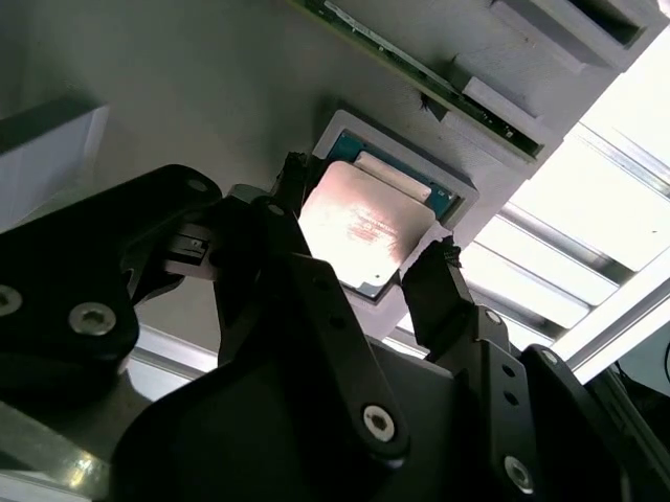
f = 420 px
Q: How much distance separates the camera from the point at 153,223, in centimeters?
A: It's 8.6 centimeters away.
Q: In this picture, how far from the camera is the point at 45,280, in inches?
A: Looks like 2.5 inches.
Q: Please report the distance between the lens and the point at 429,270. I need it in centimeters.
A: 14.0 centimeters from the camera.
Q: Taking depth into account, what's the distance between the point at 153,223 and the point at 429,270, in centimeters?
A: Best guess: 8.9 centimeters.
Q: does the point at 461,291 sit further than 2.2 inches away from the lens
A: yes
